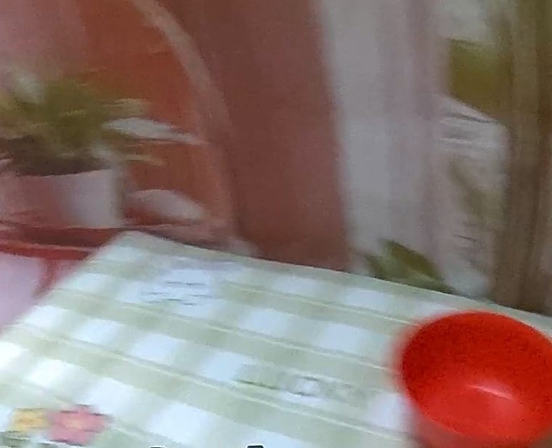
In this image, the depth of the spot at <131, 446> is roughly 13.0 inches.
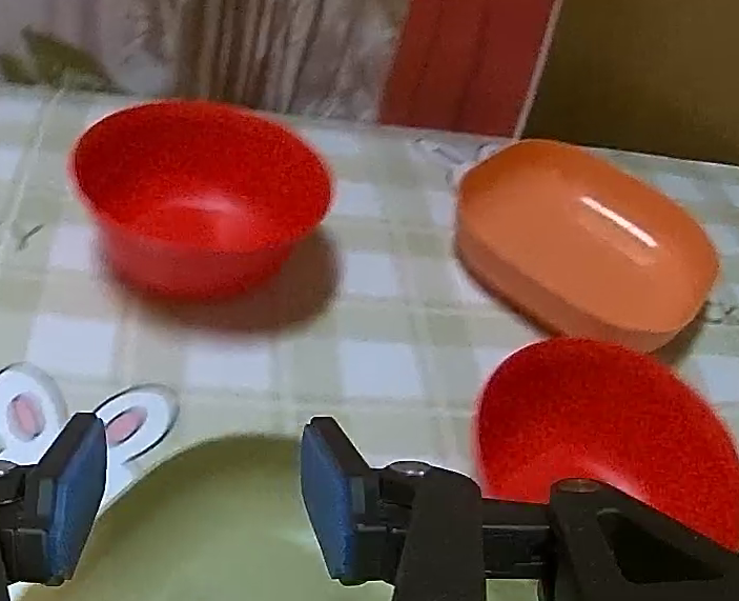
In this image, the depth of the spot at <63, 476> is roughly 3.8 inches.
